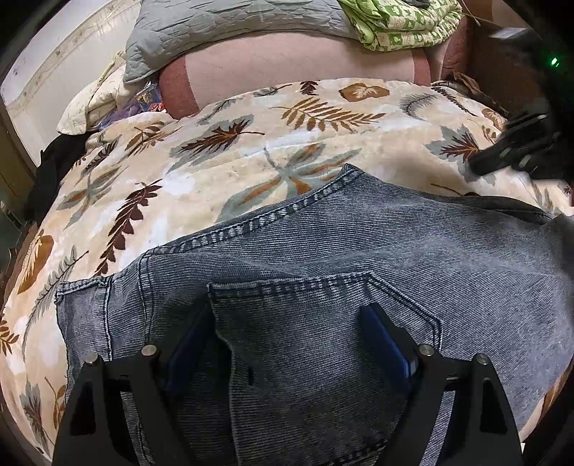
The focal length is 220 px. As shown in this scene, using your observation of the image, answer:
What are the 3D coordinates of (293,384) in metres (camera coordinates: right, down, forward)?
(0.004, 0.068, 0.094)

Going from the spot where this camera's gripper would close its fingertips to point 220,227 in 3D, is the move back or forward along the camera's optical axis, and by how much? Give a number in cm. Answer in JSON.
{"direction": "forward", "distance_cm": 2.9}

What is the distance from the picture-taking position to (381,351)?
0.083m

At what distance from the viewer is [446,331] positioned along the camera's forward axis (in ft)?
0.330

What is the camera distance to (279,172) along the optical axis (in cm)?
22.4

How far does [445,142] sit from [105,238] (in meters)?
0.481

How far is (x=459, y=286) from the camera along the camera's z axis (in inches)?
4.44

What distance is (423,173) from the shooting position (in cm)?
20.4

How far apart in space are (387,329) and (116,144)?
58.7cm

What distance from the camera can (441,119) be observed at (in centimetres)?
27.7

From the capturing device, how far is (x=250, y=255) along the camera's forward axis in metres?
0.142

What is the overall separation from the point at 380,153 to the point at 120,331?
304 millimetres

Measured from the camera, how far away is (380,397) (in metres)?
0.087

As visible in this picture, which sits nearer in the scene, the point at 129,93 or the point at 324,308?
the point at 324,308

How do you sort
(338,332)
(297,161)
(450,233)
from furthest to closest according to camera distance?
(297,161) > (450,233) > (338,332)

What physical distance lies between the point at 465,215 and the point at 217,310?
0.211 meters

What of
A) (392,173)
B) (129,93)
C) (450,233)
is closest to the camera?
(450,233)

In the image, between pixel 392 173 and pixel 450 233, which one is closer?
pixel 450 233

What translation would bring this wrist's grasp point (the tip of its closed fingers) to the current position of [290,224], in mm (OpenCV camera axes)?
(3, -50, 26)

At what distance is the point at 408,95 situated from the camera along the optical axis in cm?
35.8

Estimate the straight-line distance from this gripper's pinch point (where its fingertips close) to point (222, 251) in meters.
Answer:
0.054

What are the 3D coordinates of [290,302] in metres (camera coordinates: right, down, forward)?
(0.003, 0.030, 0.117)

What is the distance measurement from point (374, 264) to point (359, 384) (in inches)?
2.88

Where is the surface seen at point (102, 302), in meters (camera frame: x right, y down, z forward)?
(-0.131, 0.040, 0.114)

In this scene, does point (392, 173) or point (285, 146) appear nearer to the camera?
point (392, 173)

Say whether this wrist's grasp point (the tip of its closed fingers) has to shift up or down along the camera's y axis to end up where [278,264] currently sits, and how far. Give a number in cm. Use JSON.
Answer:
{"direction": "up", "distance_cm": 2.4}
